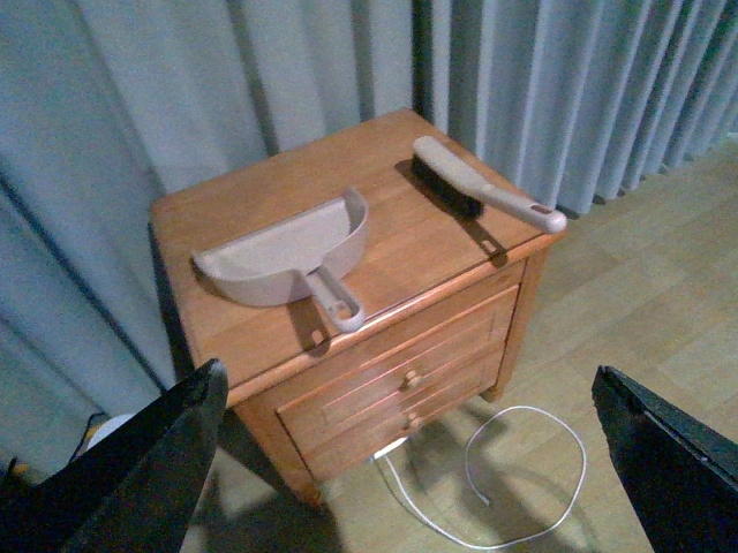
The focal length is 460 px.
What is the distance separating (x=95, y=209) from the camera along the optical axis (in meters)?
0.648

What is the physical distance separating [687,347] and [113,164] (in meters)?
1.169

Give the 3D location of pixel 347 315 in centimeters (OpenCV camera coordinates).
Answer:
(-2.2, 3.5, 48.8)

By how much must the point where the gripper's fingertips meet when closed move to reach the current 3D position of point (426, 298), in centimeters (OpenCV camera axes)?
(5.7, -0.2, 42.7)

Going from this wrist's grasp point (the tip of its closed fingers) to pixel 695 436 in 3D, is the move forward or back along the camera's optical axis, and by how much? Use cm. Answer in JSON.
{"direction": "back", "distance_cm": 2.4}

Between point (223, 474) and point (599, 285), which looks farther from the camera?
point (599, 285)

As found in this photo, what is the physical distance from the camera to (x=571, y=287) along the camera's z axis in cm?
113.6

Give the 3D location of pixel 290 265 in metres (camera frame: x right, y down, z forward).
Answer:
(-0.099, -0.021, 0.581)

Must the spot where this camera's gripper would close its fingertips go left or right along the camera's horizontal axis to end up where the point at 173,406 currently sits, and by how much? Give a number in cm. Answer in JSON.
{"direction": "left", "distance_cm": 4.5}

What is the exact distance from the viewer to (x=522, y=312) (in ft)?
2.331

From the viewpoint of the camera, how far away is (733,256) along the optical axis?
1161 millimetres

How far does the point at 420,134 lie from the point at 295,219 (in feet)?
0.918

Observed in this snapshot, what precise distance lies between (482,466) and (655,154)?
1018mm

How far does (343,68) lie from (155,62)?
0.289m

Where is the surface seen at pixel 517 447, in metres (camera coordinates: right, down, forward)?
(0.284, 0.317, 0.877)

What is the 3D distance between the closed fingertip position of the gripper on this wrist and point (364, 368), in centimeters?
48.1

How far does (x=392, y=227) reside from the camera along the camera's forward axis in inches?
23.97

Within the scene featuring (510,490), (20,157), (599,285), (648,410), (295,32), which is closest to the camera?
(648,410)

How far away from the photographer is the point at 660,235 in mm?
1229

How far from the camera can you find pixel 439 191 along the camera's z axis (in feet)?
2.100

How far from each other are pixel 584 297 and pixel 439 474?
0.568 metres

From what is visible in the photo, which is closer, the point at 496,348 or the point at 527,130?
the point at 496,348

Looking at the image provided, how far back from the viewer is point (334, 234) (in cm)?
61.0

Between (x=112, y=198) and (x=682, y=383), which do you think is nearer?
(x=112, y=198)

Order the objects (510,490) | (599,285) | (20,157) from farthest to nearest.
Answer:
(599,285), (510,490), (20,157)

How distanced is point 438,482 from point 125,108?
2.605 feet

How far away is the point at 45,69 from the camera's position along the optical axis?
547 millimetres
